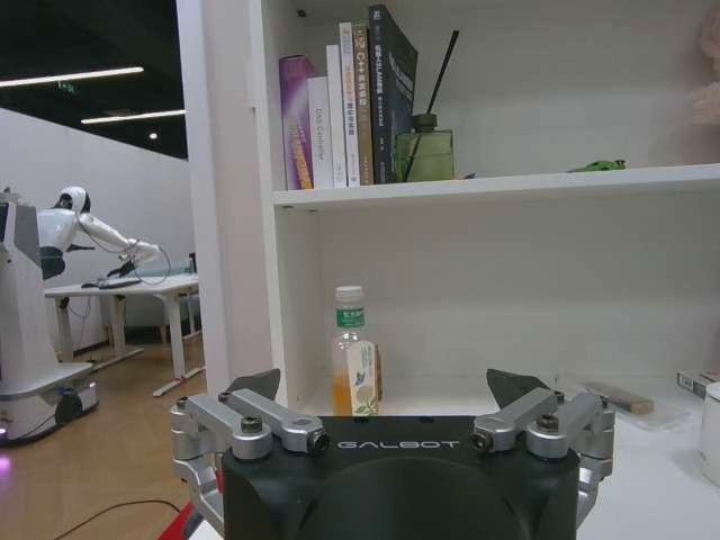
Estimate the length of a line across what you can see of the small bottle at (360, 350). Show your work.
True size ≈ 6.4 cm
Opposite edges: (332, 351), (376, 350)
Apparent size = √((376 - 332)² + (351 - 350)²) = 44 px
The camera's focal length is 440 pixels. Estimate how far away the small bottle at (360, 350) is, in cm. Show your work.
Depth = focal length · true size / apparent size = 440 · 6.4 / 44 = 64.0 cm
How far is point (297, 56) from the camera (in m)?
0.655
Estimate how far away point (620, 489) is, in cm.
44.4
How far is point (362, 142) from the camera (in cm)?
64.7
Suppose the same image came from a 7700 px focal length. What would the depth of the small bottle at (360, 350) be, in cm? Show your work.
Depth = focal length · true size / apparent size = 7700 · 6.4 / 44 = 1120.0 cm
